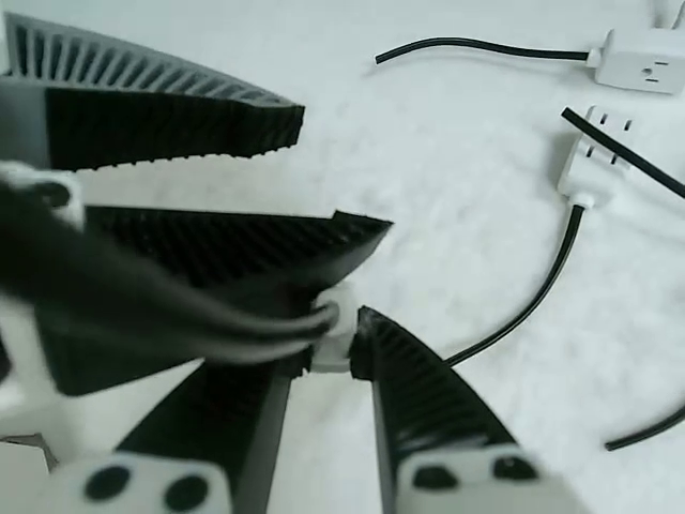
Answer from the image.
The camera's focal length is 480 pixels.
the point at x=257, y=203 depth (from camera) = 11.8 inches
the point at x=330, y=441 range from camera = 8.8 inches
less depth (the point at x=248, y=232 vs the point at x=366, y=105) = The point at x=248, y=232
dist the point at x=67, y=126 to the point at x=72, y=53 = 0.6 inches
the point at x=126, y=126 z distance from camera = 3.8 inches
depth at the point at x=72, y=53 = 3.8 inches
